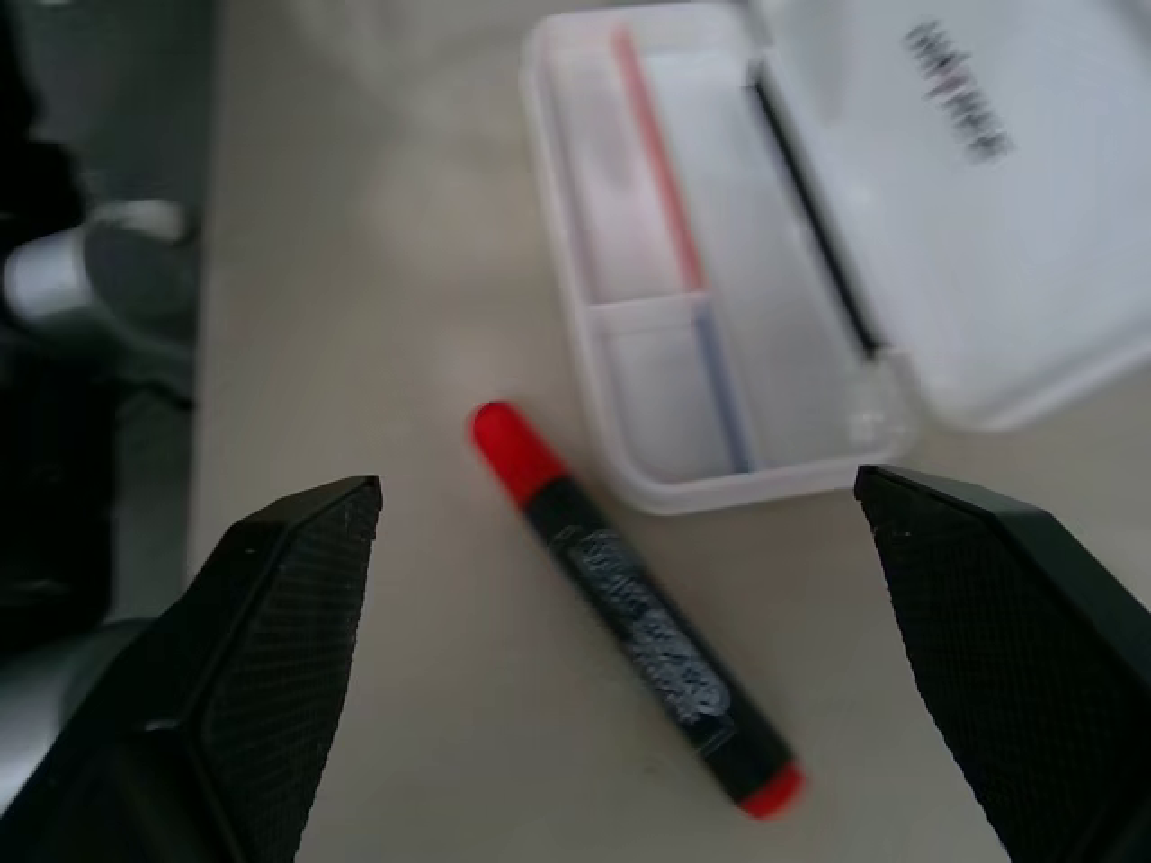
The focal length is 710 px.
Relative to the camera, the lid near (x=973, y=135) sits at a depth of nineteen centimetres.
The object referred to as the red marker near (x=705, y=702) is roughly thirteen centimetres long.
